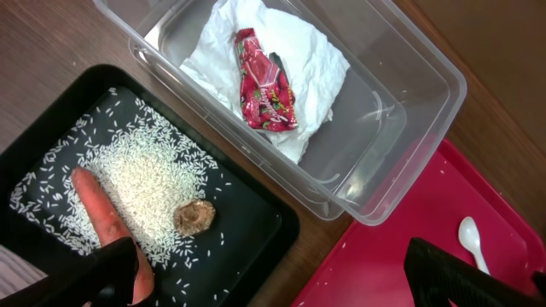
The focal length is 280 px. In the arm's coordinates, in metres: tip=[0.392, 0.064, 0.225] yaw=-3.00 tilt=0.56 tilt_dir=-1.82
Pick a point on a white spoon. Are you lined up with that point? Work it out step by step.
White spoon: at (469, 234)
Going straight down, the gripper lands at: (225, 194)
Gap right in the picture: about 0.340 m
Gap up in the picture: about -0.060 m
Picture right, in the arm's axes = (cos(yaw), sin(yaw)) = (cos(-3.00), sin(-3.00)) = (-0.990, -0.141)
Picture up, in the arm's axes = (-sin(yaw), cos(yaw)) = (0.141, -0.990)
Move = gap right * picture right + gap up * picture up = 0.340 * (-0.990, -0.141) + (-0.060) * (0.141, -0.990) = (-0.345, 0.011) m
Goal = tip + move = (0.392, 0.064) + (-0.345, 0.011) = (0.047, 0.075) m
Length of the move = sqrt((-0.345)^2 + 0.011^2) = 0.345 m
Lined up (within 0.02 m)? 0.345 >= 0.02, so no
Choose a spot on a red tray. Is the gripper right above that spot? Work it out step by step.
Red tray: at (359, 277)
Going straight down, the gripper lands at: (225, 194)
Gap right in the picture: about 0.173 m
Gap up in the picture: about -0.109 m
Picture right, in the arm's axes = (cos(yaw), sin(yaw)) = (cos(-3.00), sin(-3.00)) = (-0.990, -0.141)
Picture up, in the arm's axes = (-sin(yaw), cos(yaw)) = (0.141, -0.990)
Move = gap right * picture right + gap up * picture up = 0.173 * (-0.990, -0.141) + (-0.109) * (0.141, -0.990) = (-0.187, 0.084) m
Goal = tip + move = (0.392, 0.064) + (-0.187, 0.084) = (0.205, 0.148) m
Length of the move = sqrt((-0.187)^2 + 0.084^2) = 0.205 m
Lined up (within 0.02 m)? 0.205 >= 0.02, so no
